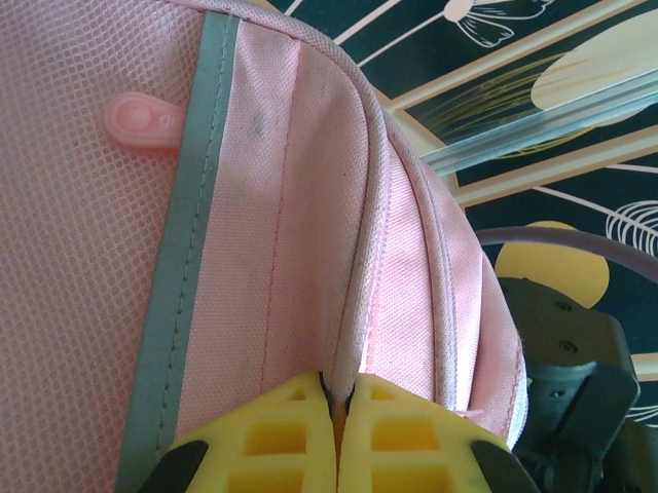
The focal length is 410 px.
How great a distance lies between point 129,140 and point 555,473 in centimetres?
21.3

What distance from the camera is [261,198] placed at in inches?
4.69

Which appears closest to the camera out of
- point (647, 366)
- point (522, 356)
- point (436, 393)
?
point (436, 393)

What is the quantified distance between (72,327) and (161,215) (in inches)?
1.37

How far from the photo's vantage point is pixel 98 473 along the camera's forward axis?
0.302 feet

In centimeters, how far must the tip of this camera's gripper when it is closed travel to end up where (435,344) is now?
3.9

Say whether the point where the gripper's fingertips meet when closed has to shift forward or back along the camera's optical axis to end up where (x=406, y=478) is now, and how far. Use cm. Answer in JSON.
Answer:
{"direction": "back", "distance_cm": 3.4}

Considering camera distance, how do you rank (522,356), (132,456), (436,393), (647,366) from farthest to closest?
(647,366) > (522,356) > (436,393) > (132,456)

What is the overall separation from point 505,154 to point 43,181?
799 millimetres

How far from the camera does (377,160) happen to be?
10.7 cm

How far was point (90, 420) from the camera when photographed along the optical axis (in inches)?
3.73

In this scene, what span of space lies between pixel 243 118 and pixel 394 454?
3.85 inches

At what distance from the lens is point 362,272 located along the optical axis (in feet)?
0.32

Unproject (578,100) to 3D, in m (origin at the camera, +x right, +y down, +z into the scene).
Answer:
(0.423, -0.251, 0.677)

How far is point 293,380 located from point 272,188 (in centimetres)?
5.8

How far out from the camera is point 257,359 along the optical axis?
0.351 ft

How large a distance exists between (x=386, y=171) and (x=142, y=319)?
0.07 meters

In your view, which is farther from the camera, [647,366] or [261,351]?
[647,366]

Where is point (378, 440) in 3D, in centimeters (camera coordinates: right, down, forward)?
(0.9, 3.4, 7.1)

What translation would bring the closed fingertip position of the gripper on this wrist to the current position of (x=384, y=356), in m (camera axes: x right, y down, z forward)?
(0.014, -0.005, 0.015)

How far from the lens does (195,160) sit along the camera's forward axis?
0.11m

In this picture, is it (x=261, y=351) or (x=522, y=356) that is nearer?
(x=261, y=351)

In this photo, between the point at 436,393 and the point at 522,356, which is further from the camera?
the point at 522,356

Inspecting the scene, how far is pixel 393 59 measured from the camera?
1.600 ft

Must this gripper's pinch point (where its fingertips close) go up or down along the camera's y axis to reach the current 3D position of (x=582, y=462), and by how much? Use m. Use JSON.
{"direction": "down", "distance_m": 0.057}

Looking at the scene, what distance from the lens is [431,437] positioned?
6.8 centimetres

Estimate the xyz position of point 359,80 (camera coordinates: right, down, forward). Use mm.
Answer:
(9, -48, 117)
